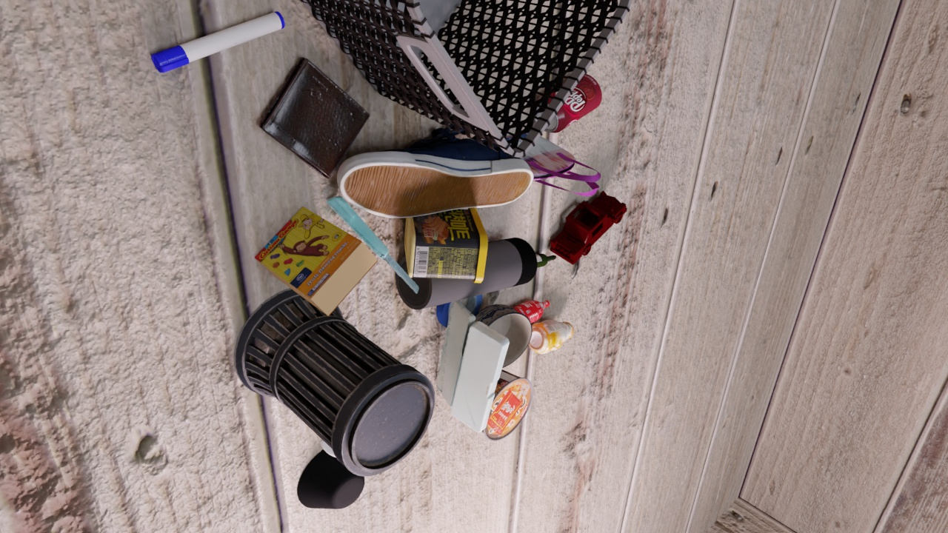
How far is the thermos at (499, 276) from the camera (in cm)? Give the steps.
Edge pixels: (398, 292), (536, 254)
Physical size across the line of sight ≈ 22.9 cm
Apparent size = √((536 - 398)² + (292 - 254)²) = 143 px
Focal length ≈ 680 px
Distance = focal length · physical size / apparent size = 680 · 22.9 / 143 = 108.9 cm
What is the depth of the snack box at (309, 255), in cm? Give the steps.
Edge pixels: (282, 226), (353, 288)
Physical size across the line of sight ≈ 11.5 cm
Apparent size = √((353 - 282)² + (288 - 226)²) = 94 px
Distance = focal length · physical size / apparent size = 680 · 11.5 / 94 = 83.2 cm
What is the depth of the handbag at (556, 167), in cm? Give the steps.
Edge pixels: (525, 150), (597, 192)
Physical size across the line of sight ≈ 13.0 cm
Apparent size = √((597 - 525)² + (192 - 150)²) = 83 px
Distance = focal length · physical size / apparent size = 680 · 13.0 / 83 = 106.5 cm
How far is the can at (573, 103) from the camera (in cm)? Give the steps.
Edge pixels: (594, 78), (547, 132)
Physical size across the line of sight ≈ 11.7 cm
Apparent size = √((594 - 547)² + (132 - 78)²) = 72 px
Distance = focal length · physical size / apparent size = 680 · 11.7 / 72 = 110.5 cm
